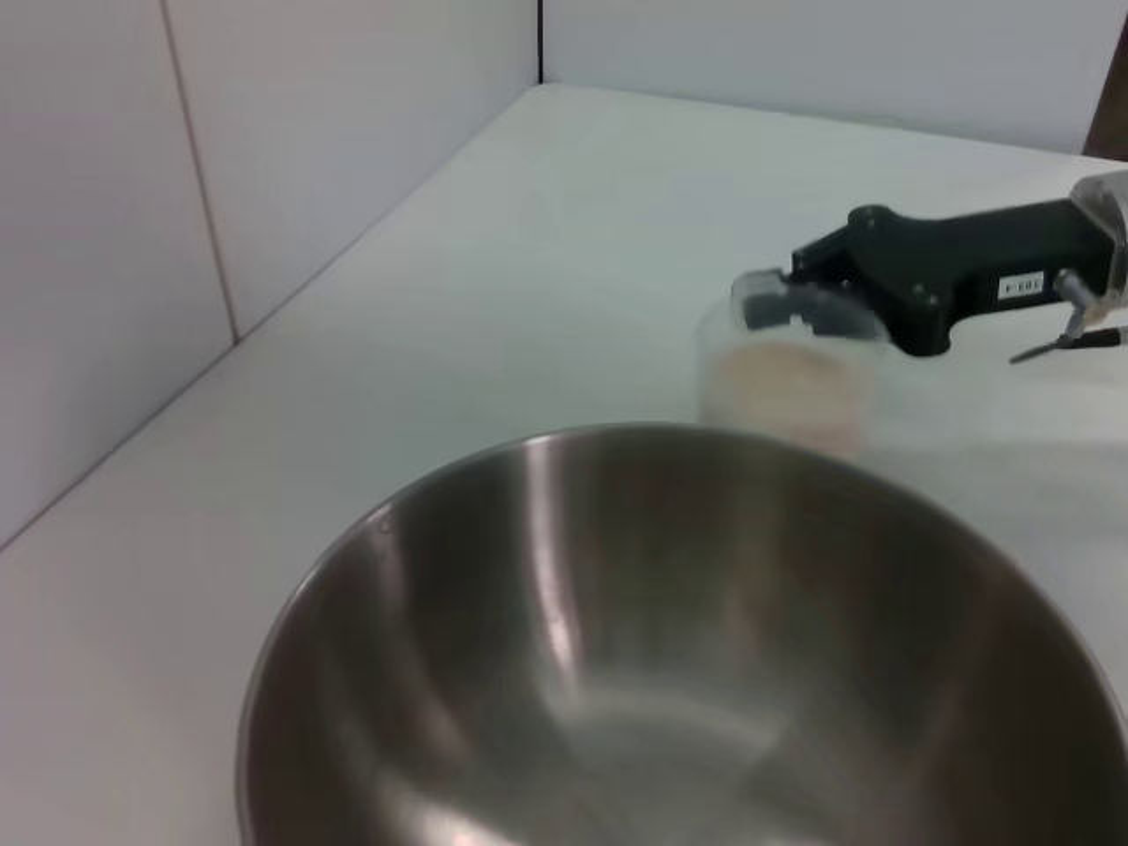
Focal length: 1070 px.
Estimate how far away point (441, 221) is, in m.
0.668
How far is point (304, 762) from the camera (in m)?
0.304
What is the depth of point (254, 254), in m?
0.559
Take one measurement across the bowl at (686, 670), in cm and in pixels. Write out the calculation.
True size ≈ 22.8 cm
Opposite edges: (270, 635), (1074, 635)
Size in the image = 1074 - 270 = 804 px
